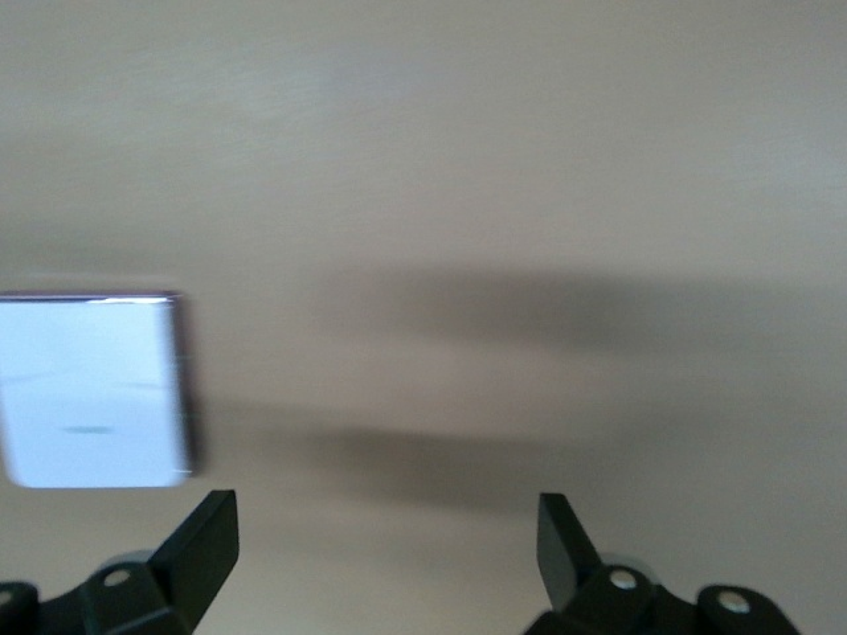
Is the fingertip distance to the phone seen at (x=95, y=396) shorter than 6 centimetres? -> No
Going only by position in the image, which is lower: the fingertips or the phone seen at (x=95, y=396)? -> The fingertips
